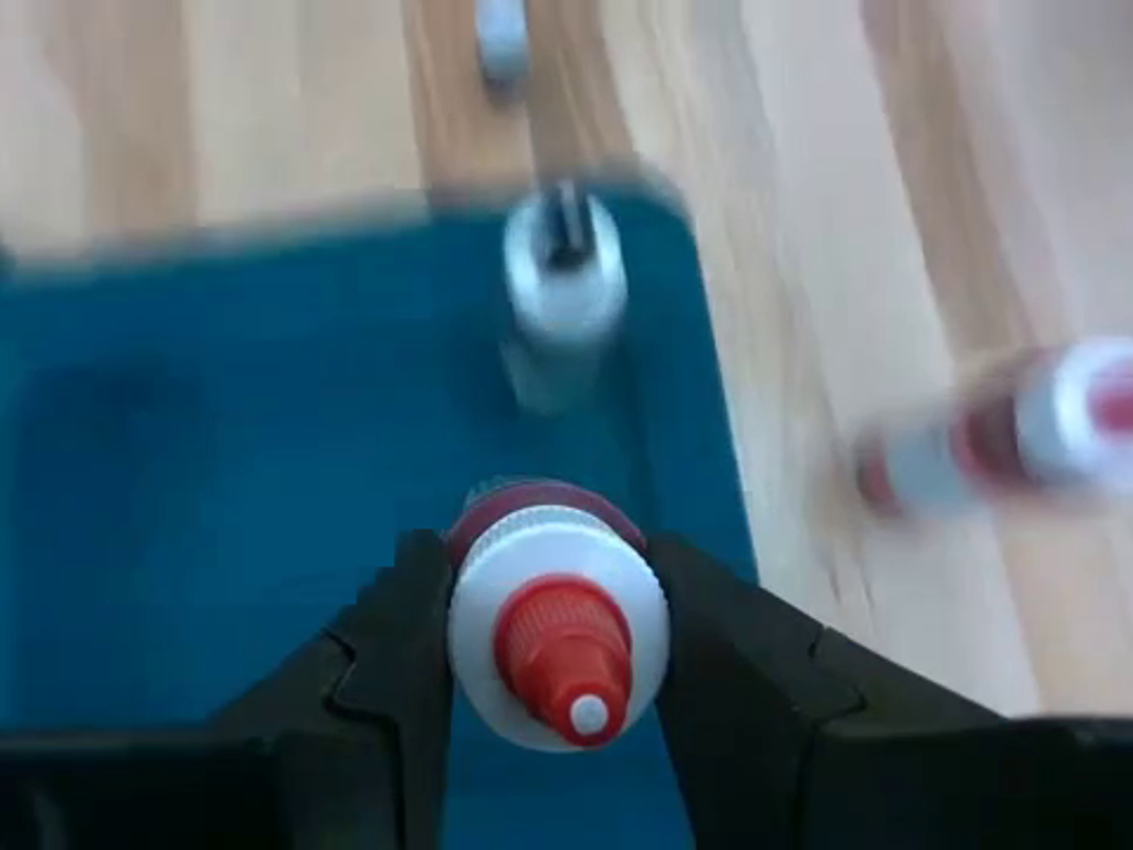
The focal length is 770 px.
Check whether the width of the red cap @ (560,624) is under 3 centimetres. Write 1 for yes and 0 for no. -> 1
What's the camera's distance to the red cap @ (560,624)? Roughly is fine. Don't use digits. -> eight centimetres
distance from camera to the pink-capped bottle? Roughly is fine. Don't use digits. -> sixteen centimetres
